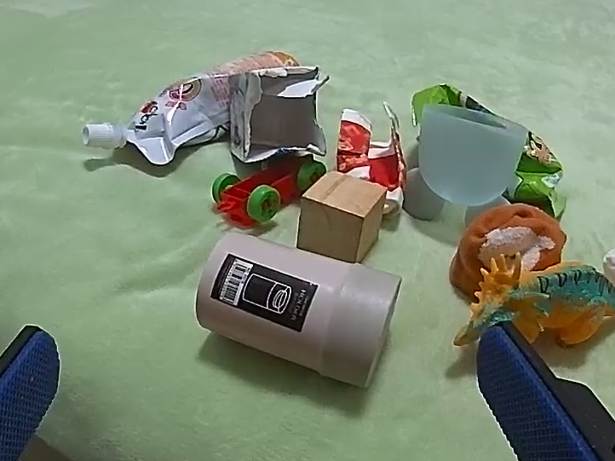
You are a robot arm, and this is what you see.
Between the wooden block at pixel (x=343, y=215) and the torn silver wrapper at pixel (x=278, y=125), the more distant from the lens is the torn silver wrapper.
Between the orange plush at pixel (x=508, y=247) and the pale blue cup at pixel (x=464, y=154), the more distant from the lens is the pale blue cup.
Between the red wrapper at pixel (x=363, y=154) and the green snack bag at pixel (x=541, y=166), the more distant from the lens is the red wrapper.
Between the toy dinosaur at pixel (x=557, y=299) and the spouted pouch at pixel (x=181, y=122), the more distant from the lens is the spouted pouch.
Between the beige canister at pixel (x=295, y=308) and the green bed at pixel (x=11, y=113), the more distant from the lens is the green bed.
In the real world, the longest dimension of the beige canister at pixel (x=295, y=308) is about 8.1 cm.
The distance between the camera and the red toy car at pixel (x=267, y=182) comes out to 32.2 cm.
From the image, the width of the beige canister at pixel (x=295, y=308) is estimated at 4.4 cm.
